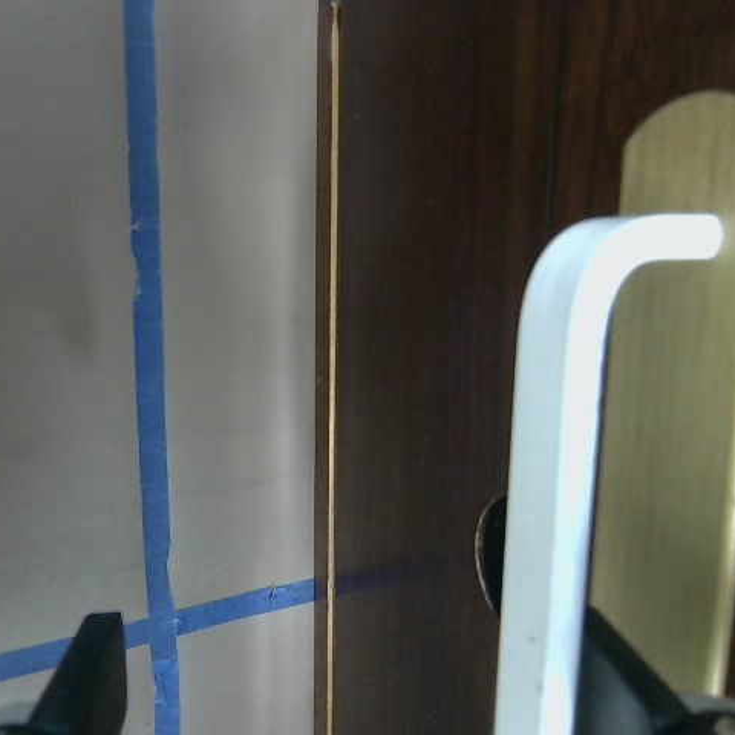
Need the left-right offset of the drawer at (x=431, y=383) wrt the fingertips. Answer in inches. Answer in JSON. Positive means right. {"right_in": 1.2}
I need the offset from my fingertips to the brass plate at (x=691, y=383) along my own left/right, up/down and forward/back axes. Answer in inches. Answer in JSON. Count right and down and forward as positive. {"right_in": 2.3, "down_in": -2.3, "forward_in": -1.2}
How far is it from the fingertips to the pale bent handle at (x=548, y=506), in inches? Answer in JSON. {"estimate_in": 2.5}
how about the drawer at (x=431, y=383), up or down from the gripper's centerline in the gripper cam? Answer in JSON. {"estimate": "up"}
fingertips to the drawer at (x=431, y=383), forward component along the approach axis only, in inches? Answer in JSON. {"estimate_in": 2.1}
